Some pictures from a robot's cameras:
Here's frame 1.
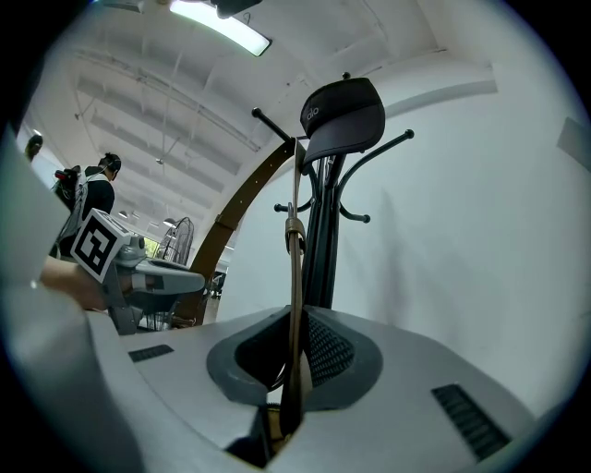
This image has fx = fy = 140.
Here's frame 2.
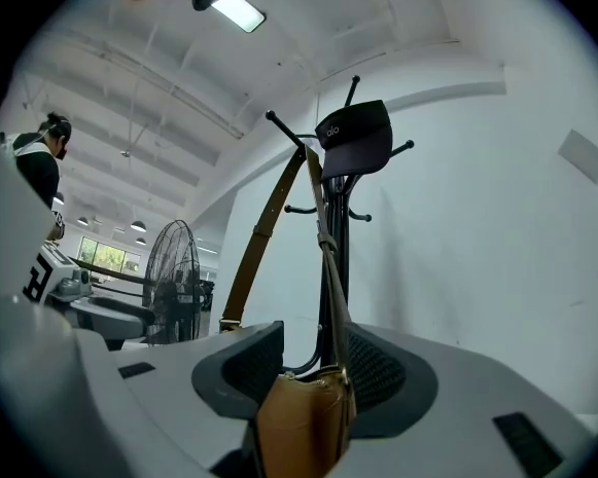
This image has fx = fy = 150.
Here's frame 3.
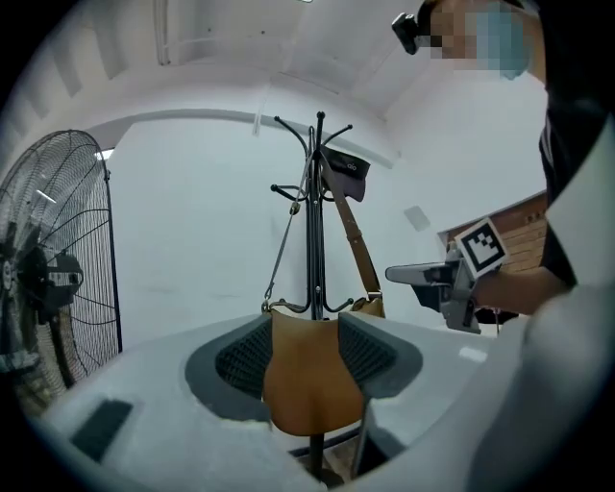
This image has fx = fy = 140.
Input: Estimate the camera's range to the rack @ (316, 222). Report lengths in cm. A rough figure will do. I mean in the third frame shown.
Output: 42 cm.
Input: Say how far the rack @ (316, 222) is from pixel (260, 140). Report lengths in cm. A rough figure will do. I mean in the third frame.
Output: 76 cm.
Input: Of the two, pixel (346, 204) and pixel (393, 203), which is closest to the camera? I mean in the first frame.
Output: Pixel (393, 203).
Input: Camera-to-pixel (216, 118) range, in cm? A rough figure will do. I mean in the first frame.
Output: 171 cm.
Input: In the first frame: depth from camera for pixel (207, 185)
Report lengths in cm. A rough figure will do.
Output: 342 cm.
